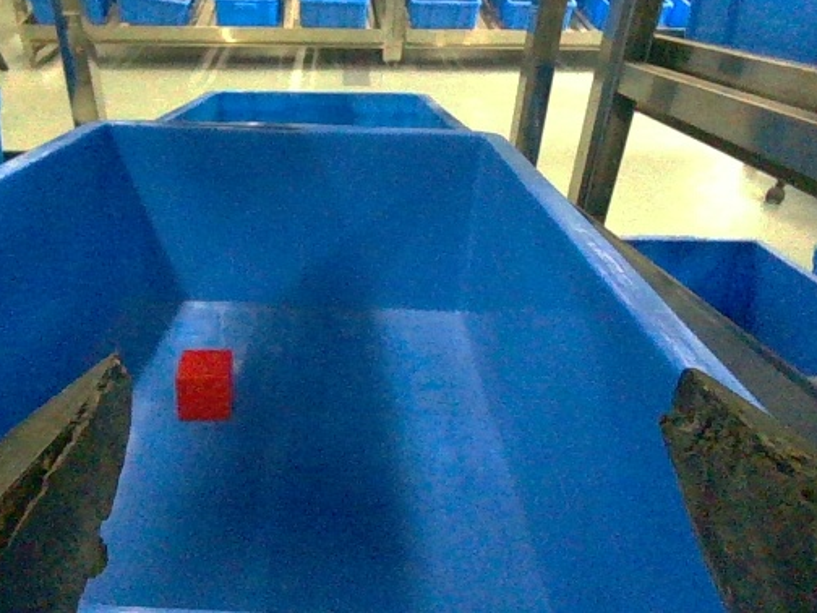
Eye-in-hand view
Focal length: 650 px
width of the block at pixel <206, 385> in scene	39 millimeters
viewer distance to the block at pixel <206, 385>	436 millimeters
